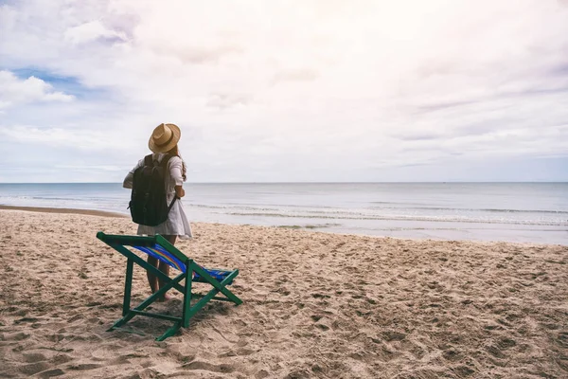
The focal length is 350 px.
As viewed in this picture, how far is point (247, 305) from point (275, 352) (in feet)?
3.95

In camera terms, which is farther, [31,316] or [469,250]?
[469,250]

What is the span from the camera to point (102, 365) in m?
2.65

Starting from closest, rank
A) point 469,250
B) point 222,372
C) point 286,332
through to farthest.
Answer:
point 222,372
point 286,332
point 469,250

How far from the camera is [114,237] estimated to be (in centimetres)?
289

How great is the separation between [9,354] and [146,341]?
101cm

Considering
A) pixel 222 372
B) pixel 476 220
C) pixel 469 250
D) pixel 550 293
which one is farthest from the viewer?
pixel 476 220

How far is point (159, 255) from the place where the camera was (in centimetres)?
327

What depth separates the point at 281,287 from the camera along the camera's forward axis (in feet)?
15.7

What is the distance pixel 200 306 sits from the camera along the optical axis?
3457 millimetres

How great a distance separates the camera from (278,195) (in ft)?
163

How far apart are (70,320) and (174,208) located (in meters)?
1.53

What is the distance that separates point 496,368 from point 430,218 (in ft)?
55.8

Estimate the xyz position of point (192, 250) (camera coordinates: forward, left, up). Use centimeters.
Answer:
(750, 198, -132)

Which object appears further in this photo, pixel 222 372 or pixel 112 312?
pixel 112 312

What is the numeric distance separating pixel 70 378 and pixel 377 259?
535 centimetres

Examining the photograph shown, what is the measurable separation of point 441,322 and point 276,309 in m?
1.76

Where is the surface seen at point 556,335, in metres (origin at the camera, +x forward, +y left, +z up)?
(3.24, -2.55, -1.37)

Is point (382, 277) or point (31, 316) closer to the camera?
point (31, 316)

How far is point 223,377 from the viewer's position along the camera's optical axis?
2.53 meters

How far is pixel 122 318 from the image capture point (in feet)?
11.1

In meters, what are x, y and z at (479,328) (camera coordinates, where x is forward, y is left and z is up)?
(3.44, -1.94, -1.38)

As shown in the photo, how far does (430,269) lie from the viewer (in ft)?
19.1
